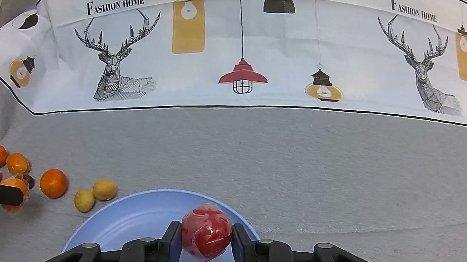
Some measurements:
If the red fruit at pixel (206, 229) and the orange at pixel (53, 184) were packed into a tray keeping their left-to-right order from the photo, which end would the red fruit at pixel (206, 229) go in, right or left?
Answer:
right
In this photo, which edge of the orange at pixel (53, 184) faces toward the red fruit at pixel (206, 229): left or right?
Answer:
right
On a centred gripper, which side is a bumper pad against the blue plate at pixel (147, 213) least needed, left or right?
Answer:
right
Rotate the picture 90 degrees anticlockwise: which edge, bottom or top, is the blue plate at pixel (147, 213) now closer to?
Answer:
bottom
